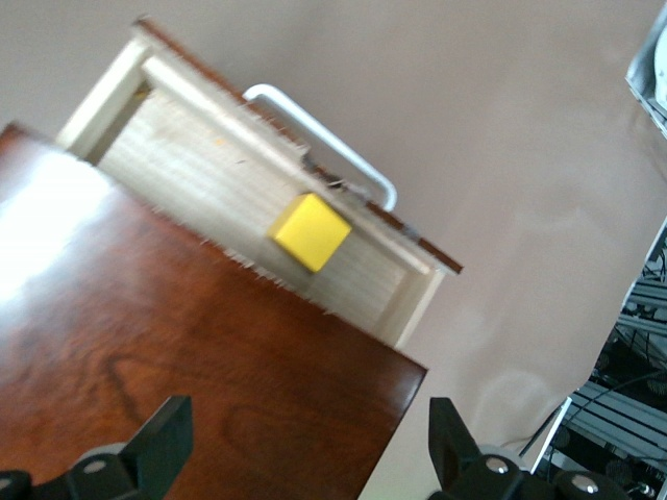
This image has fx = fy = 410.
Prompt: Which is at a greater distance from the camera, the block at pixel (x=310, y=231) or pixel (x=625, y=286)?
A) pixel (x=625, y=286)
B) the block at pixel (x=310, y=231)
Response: A

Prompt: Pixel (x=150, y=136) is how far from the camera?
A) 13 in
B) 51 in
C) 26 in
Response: A

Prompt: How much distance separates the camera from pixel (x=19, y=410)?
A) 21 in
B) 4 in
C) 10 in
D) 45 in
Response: C

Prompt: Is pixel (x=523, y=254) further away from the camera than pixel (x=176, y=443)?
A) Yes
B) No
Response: A

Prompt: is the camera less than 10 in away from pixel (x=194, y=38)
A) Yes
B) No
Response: B

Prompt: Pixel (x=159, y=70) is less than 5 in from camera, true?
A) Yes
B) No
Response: B

